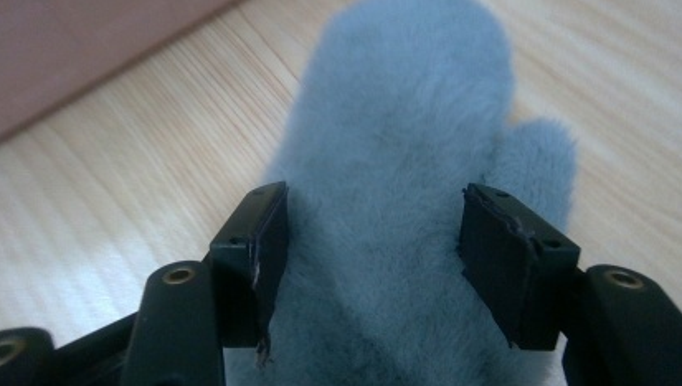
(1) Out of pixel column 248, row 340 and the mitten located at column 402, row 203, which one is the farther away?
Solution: The mitten located at column 402, row 203 is deeper.
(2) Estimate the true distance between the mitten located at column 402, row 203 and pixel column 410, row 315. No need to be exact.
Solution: I'd say 3 centimeters.
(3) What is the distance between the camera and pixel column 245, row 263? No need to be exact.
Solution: Around 7 centimeters.
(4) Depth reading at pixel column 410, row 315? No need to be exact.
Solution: I'd estimate 9 centimeters.
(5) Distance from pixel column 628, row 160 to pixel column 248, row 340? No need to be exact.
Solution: They're about 16 centimeters apart.
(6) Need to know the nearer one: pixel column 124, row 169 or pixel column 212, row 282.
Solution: The closer one is pixel column 212, row 282.
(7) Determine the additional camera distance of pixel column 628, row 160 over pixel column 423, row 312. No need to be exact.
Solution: Depth difference is 5 centimeters.
